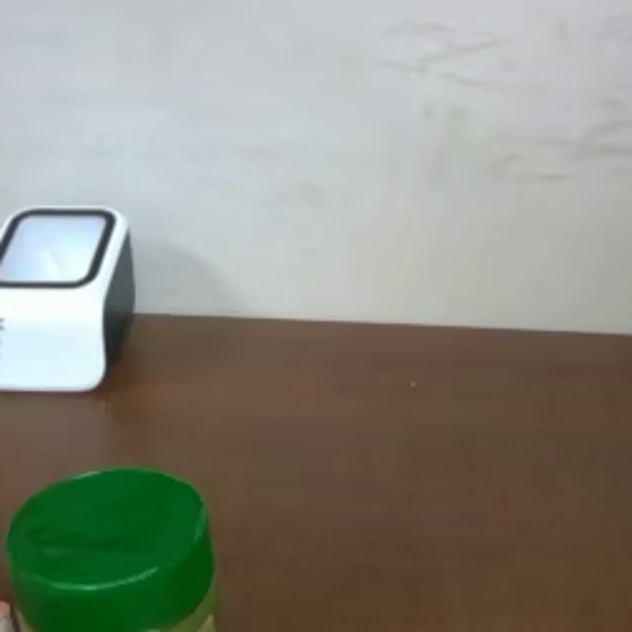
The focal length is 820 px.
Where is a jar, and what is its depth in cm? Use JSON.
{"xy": [111, 550], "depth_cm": 25.7}
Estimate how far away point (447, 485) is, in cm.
44.0
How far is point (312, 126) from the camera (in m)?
0.569
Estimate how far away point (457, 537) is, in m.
0.400
